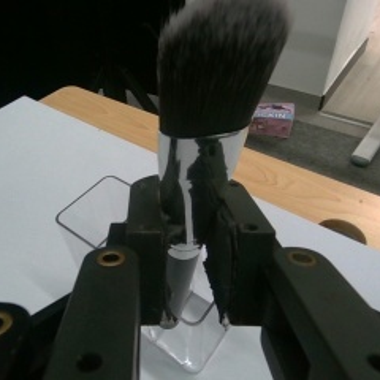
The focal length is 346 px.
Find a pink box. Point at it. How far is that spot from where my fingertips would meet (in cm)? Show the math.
Where the fingertips would meet: pixel (178, 209), depth ~ 11.2 cm
Pink box: pixel (273, 121), depth ~ 142.2 cm
Forward = object depth - fingertip depth = 142.2 - 11.2 = 131.0 cm
Right of the fingertips ~ 49.6 cm
Down from the fingertips ~ -28.9 cm
Straight-line distance = sqrt(forward**2 + right**2 + down**2) = sqrt(131.0**2 + 49.6**2 + (-28.9)**2) = 143.0 cm
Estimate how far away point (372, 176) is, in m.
1.260
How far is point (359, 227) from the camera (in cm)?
36.8
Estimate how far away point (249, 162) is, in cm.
46.4
